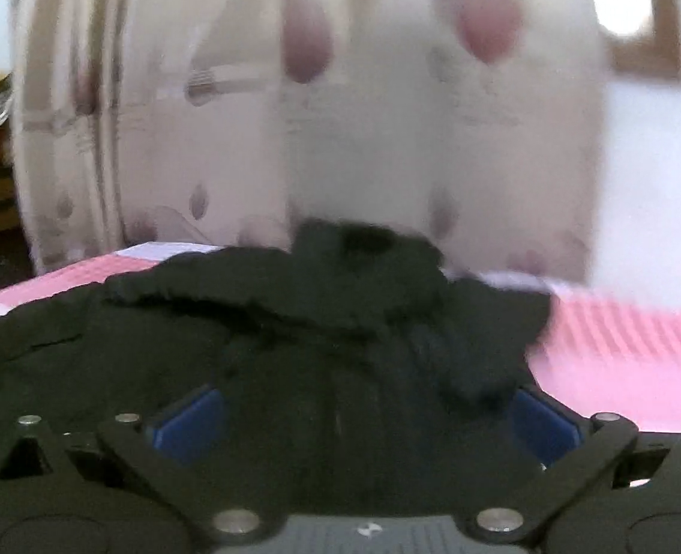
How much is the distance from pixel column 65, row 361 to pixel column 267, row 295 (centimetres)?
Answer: Roughly 22.3cm.
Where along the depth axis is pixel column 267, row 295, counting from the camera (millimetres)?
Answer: Roughly 472mm.
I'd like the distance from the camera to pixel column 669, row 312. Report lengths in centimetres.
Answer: Roughly 50.4cm.
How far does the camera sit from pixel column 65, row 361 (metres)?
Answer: Roughly 0.370m.
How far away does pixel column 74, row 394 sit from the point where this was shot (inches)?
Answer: Roughly 12.3in.
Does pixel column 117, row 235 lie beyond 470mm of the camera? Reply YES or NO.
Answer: YES.
